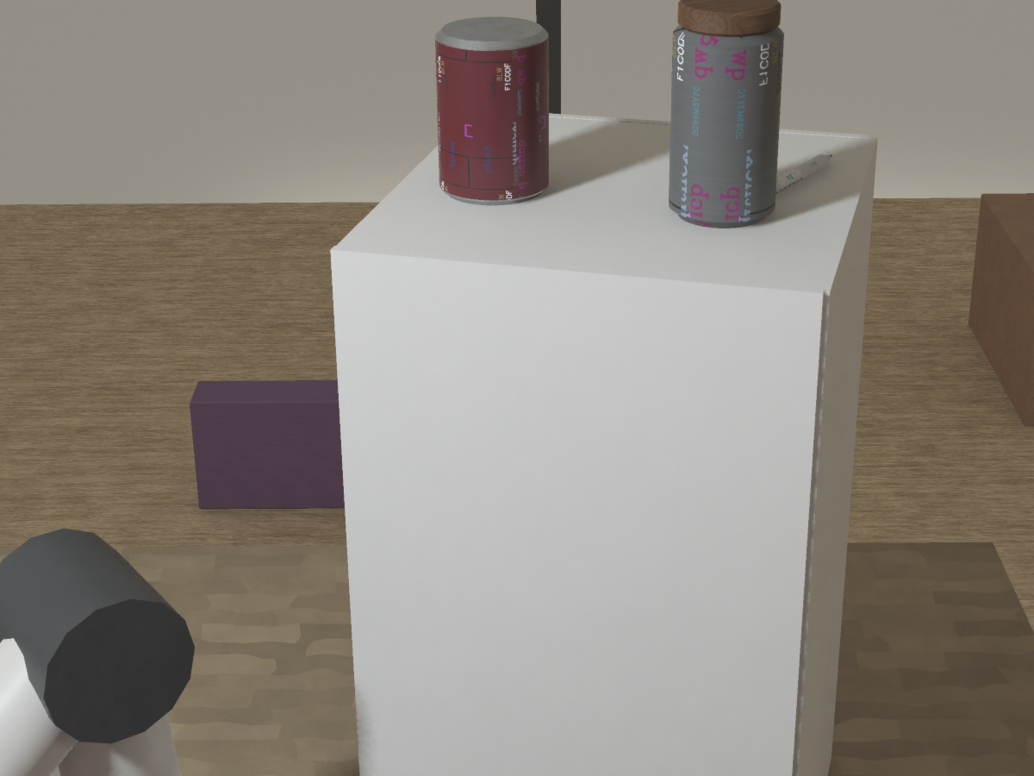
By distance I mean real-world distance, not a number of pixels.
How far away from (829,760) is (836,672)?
0.084 meters

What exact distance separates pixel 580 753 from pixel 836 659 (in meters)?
0.330

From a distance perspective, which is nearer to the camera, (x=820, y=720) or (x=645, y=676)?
(x=645, y=676)

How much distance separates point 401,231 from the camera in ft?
3.868

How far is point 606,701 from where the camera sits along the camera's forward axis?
123.4 centimetres

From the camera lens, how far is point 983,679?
1684 millimetres

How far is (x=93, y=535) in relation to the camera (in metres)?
1.202

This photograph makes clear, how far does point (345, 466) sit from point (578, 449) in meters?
0.160

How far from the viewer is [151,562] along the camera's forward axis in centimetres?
188.9

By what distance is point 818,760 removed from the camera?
1.413m

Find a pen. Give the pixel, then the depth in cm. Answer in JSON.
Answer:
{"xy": [801, 172], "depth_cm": 125.6}

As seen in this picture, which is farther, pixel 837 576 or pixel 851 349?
pixel 837 576

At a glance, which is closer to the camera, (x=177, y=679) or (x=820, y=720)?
(x=177, y=679)

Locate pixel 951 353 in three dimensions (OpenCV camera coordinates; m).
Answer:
(1.037, -0.081, 4.412)

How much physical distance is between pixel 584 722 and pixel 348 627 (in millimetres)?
567

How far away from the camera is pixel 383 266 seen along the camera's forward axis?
1.144 meters

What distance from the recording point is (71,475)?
388.7 cm

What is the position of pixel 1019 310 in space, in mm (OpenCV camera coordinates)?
(1109, -170, 4079)
